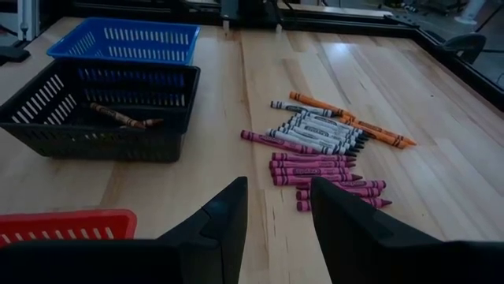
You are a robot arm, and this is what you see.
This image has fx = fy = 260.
### What's the forward offset of the blue basket located at 105,39 from the fingertips along the tool axis?
a) 126 cm b) 29 cm c) 61 cm
b

### In the wrist camera image, does the gripper need to move up or down to point straight at the blue basket located at 105,39?
a) down b) up
b

### Tell me which way, left or right, the TCP should go for the crayon located at 250,136.
a) right b) left
b

### Does the end effector need a leftward or rightward shift to align with the blue basket located at 105,39?
a) left b) right
a

### Sideways, where's the black basket located at 48,117 compared to the fingertips?
a) right: 21 cm b) left: 21 cm
b

### 10 cm forward along the gripper axis — would that still leave it short of the black basket located at 48,117?
a) No b) Yes
b

